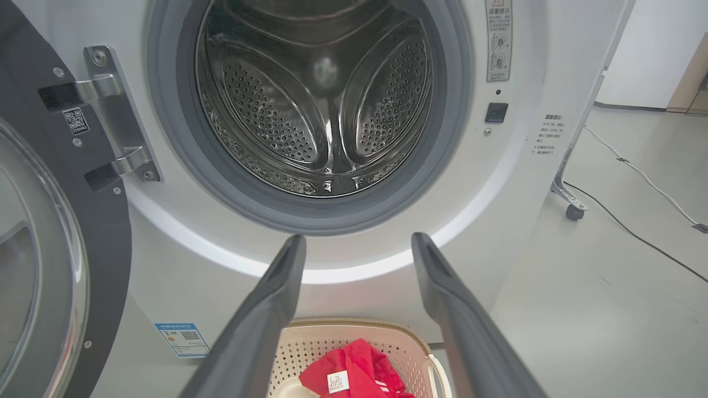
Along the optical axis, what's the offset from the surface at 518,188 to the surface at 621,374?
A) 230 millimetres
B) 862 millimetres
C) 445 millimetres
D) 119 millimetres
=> A) 230 millimetres
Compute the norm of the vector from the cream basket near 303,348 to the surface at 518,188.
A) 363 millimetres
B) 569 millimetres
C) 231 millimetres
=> A) 363 millimetres
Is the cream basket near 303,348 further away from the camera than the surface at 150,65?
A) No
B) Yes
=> B) Yes
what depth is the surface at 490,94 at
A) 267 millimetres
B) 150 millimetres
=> A) 267 millimetres
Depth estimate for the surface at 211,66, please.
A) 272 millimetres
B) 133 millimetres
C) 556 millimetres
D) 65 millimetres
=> A) 272 millimetres
